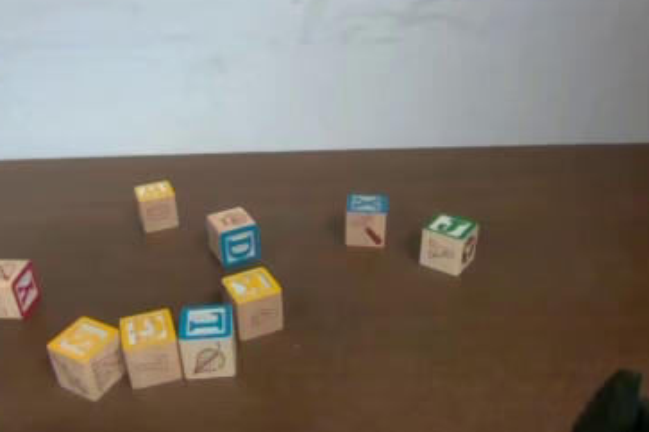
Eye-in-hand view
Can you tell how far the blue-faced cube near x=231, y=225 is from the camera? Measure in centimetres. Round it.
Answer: 44 cm
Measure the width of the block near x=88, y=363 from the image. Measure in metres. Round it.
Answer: 0.05 m
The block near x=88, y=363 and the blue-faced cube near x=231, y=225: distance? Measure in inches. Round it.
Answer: 6 in
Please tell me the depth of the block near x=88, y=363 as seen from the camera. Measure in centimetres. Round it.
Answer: 32 cm
